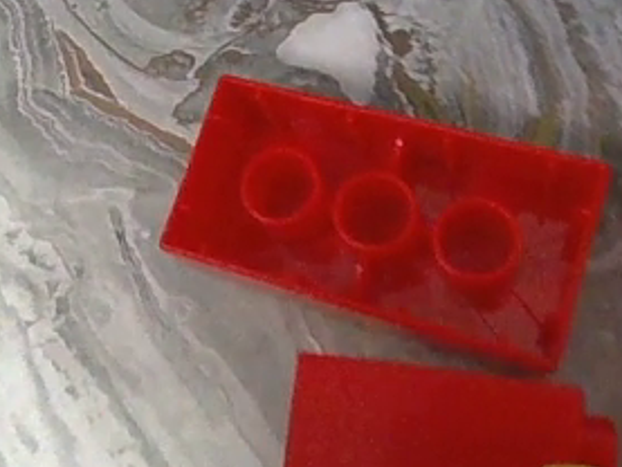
Q: Is the red lego seen at (447,232) narrow enough for a 0.07 m grip? Answer in JSON.
A: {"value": true}
Q: Does the red lego seen at (447,232) need to be pushed right or left to be horizontally centred in the photo? Answer in JSON.
A: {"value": "left"}
